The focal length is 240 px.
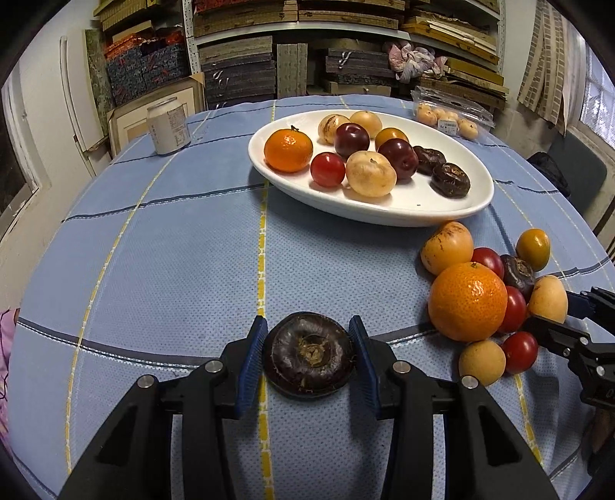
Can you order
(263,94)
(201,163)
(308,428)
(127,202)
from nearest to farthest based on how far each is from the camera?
(308,428)
(127,202)
(201,163)
(263,94)

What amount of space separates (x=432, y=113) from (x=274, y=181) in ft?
1.35

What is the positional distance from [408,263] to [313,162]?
0.11 m

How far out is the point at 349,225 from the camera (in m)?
0.18

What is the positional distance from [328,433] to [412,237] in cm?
14.8

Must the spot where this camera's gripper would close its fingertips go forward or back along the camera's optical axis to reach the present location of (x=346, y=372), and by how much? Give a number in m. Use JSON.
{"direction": "back", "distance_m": 0.033}

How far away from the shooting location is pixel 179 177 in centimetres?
25.1

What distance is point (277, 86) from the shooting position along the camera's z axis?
1028mm

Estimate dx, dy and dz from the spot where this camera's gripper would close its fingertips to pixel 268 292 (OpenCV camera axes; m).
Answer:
(-0.025, -0.016, 0.015)

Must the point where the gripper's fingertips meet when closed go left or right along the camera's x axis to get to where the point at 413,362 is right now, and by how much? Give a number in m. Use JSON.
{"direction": "right", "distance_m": 0.058}

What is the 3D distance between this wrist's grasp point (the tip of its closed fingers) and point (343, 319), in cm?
2.0

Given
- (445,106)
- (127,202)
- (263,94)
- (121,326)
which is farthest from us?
(263,94)

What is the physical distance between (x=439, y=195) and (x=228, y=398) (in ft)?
0.75

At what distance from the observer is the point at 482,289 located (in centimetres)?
9.3

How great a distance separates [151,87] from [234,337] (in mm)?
1550

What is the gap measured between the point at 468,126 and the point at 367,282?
0.45 metres

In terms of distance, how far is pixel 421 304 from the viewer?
13.6 centimetres

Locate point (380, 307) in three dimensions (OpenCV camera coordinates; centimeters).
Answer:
(4.3, 2.8, 13.6)

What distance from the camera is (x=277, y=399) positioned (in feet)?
0.34

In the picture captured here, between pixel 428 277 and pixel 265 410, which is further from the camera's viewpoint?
pixel 428 277

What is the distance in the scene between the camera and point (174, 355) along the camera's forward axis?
117 millimetres

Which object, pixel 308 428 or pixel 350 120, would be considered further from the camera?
pixel 350 120

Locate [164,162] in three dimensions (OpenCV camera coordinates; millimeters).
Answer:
(-221, -152, 290)

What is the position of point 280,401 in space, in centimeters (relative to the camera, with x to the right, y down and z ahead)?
(-1.4, 7.0, 10.3)

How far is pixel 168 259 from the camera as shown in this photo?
16.4cm

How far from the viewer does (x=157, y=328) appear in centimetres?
12.7
